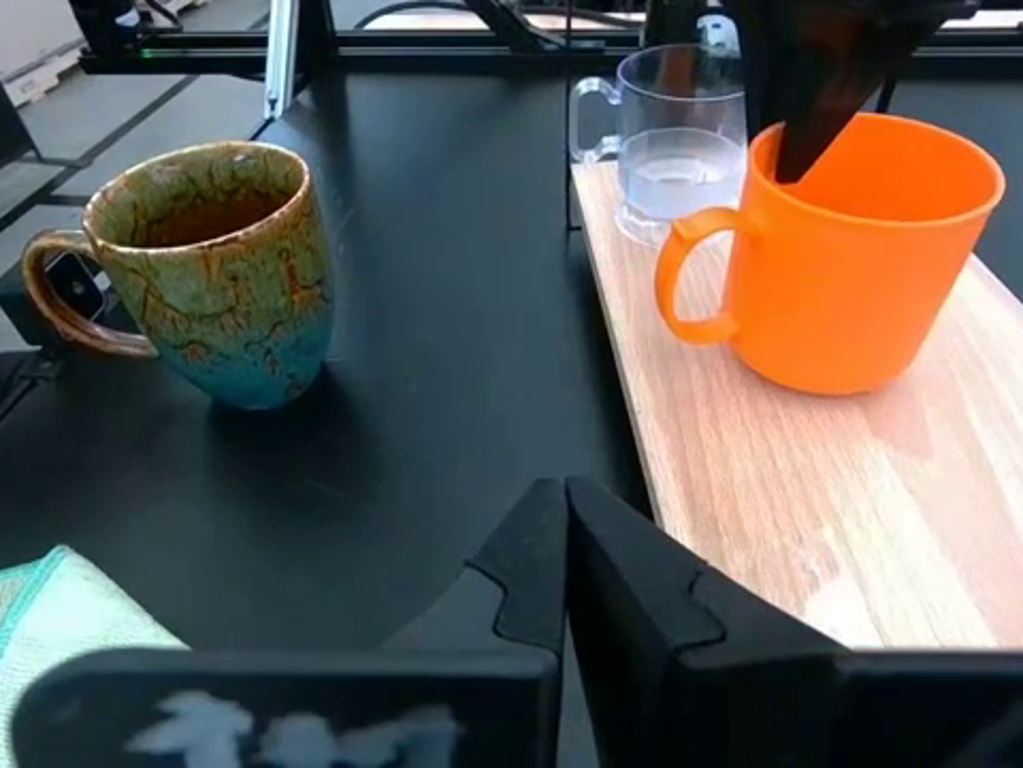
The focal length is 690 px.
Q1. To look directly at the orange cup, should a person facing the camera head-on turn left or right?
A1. left

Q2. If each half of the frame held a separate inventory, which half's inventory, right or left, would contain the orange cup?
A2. right

